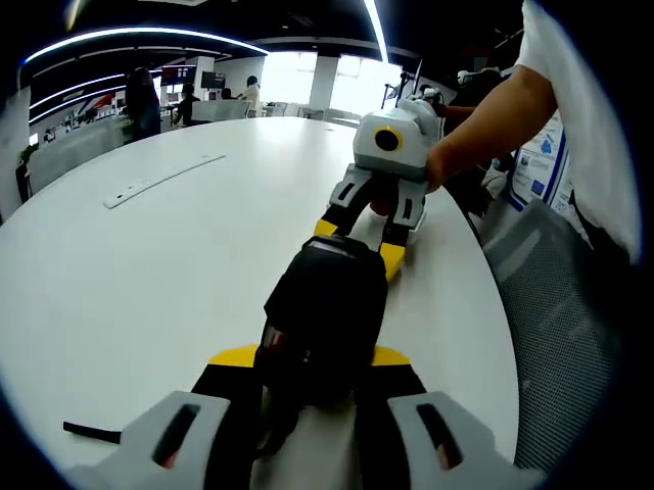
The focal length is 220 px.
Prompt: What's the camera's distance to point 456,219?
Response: 38.9cm

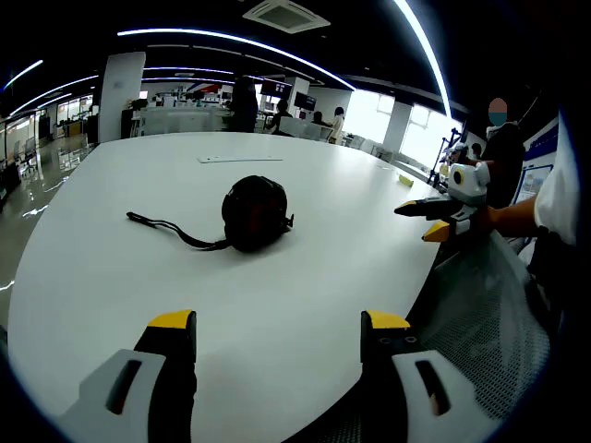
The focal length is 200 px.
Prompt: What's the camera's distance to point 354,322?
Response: 18.4cm

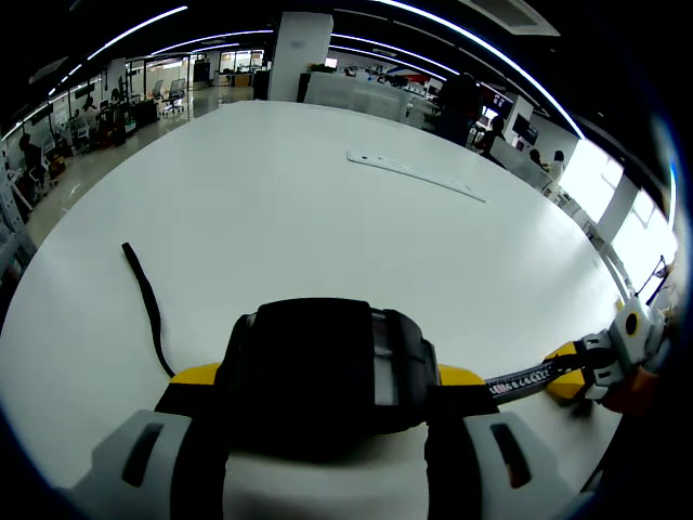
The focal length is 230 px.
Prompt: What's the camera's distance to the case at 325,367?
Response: 5.6cm

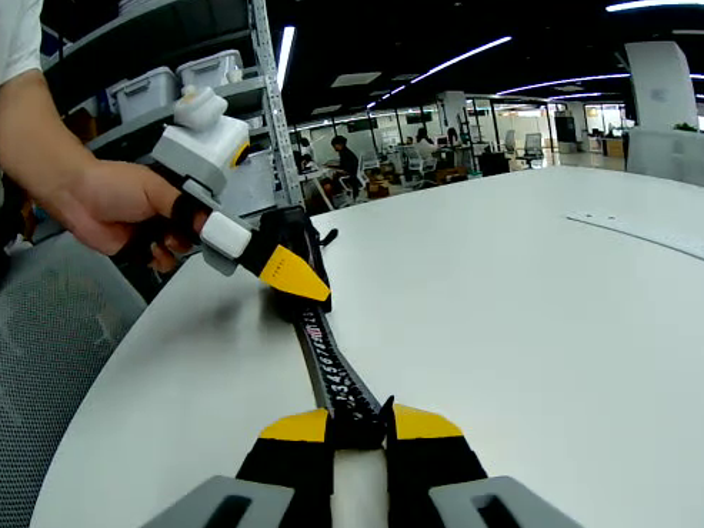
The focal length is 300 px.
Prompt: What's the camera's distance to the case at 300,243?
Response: 23.4cm

